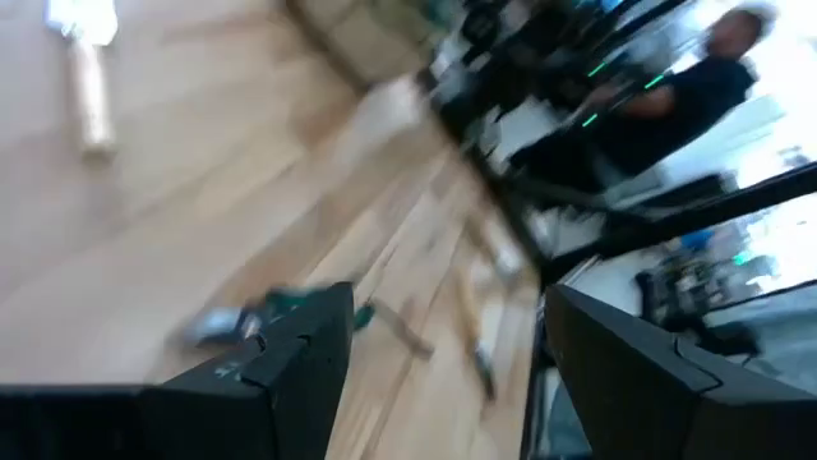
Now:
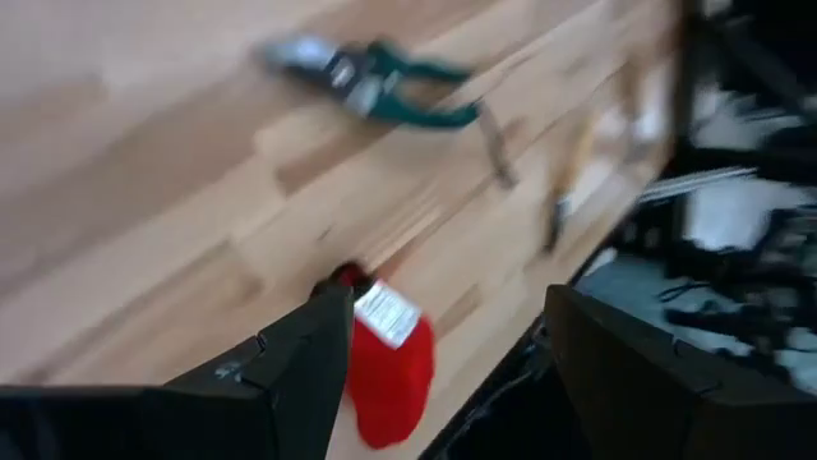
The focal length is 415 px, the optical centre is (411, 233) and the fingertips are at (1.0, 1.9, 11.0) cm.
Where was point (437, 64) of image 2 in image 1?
[324, 286]
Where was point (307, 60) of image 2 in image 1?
[218, 328]
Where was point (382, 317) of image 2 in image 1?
out of view
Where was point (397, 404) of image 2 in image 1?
out of view
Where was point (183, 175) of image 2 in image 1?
out of view
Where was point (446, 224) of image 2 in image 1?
[390, 415]
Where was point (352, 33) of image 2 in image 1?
[248, 292]
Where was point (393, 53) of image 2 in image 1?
[287, 293]
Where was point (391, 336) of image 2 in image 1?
out of view
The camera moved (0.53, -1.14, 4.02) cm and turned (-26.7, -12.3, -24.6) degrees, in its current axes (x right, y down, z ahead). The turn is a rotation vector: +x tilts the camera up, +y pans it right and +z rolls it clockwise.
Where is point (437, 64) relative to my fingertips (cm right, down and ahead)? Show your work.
Same point in image 1: (324, 286)
Lens distortion: small
Without the rotation = (324, 286) rotated by (26.7, 12.3, 24.6) degrees = (439, 69)
Disparity in y = 69 - 64 = 5 px, too small to triangulate
Depth by eye ≈ 29.8 cm
Right of the camera = (x - centre x) · depth / focal length = (437 - 411) · 29.8 / 415 = 1.9 cm
Down from the camera = (y - centre y) · depth / focal length = (64 - 233) · 29.8 / 415 = -12.1 cm
Offset = (right, down, depth) - fingertips = (1.9, -12.1, 29.8) - (1.0, 1.9, 11.0) = (0.9, -14.0, 18.8) cm
Is that point where the fingertips would close? no
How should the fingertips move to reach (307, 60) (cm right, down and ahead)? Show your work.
Same point in image 1: (218, 328)
Lens distortion: small
Without the rotation = (218, 328) rotated by (26.7, 12.3, 24.6) degrees = (331, 68)
Disparity in x = 331 - 307 = 24 px
Pixels from centre = 331 - 411 = -80 px
Depth = (focal length · move right - pixels from centre · move ahead) / disparity = (415 · 0.53 - (-80) · 4.02) / 24 = (219.95 - (-321.6)) / 24 = 541.55 / 24 = 22.6 cm
Right of the camera = (x - centre x) · depth / focal length = (307 - 411) · 22.6 / 415 = -5.7 cm
Down from the camera = (y - centre y) · depth / focal length = (60 - 233) · 22.6 / 415 = -9.4 cm
Offset = (right, down, depth) - fingertips = (-5.7, -9.4, 22.6) - (1.0, 1.9, 11.0) = (-6.7, -11.3, 11.6) cm
Is that point where the fingertips would close? no
